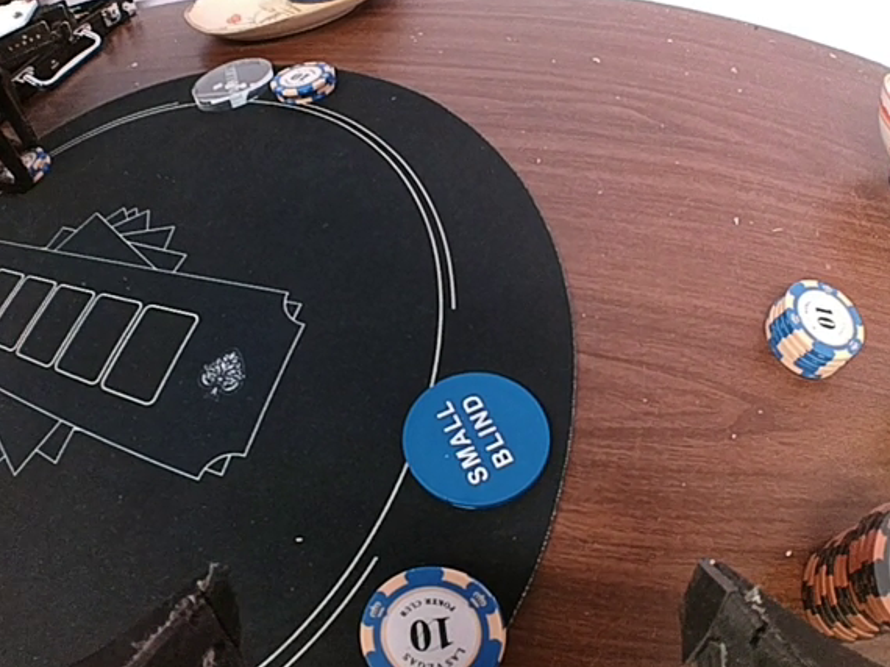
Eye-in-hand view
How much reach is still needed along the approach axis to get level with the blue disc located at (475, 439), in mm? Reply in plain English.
79 mm forward.
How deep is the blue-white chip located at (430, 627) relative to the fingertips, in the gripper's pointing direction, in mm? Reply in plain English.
Around 23 mm forward.
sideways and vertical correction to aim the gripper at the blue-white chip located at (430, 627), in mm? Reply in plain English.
Shift 9 mm to the left and 43 mm down.
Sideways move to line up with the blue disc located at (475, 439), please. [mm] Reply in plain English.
4 mm to the right to line up with the blue disc located at (475, 439).
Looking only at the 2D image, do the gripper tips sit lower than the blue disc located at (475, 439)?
Yes.
